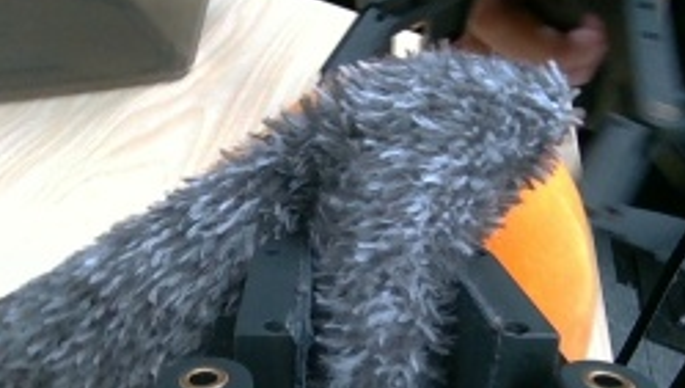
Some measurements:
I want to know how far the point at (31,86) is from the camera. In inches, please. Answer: Around 11.8 in
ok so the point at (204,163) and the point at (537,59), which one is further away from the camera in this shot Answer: The point at (204,163)
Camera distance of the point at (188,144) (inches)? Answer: Around 12.3 in
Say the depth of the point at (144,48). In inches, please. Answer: Around 12.9 in
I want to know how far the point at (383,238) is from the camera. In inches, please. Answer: Around 3.6 in
